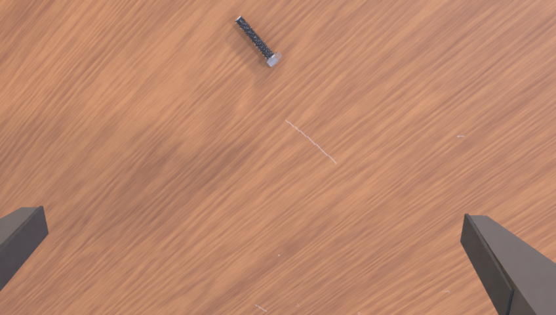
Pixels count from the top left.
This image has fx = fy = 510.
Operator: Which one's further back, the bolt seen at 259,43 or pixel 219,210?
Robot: pixel 219,210
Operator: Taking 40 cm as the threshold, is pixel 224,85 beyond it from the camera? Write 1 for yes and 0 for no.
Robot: 0
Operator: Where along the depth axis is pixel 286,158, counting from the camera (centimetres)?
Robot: roughly 21.2 cm
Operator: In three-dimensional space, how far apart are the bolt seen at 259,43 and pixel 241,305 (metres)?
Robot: roughly 0.125 m
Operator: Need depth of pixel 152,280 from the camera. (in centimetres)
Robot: roughly 24.2 cm
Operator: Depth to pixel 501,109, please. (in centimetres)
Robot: roughly 19.6 cm
